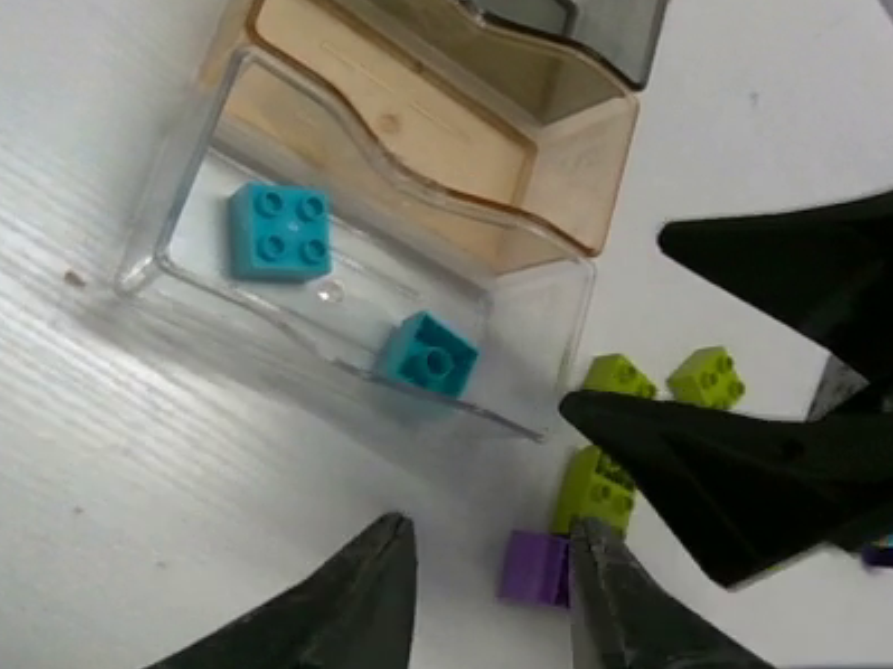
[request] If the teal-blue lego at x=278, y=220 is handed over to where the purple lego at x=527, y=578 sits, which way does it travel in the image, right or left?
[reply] right
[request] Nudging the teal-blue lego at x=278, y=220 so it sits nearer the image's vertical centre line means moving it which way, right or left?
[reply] right
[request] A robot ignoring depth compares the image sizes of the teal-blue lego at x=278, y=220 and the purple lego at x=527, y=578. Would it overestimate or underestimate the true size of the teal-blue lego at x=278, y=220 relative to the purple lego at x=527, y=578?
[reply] underestimate
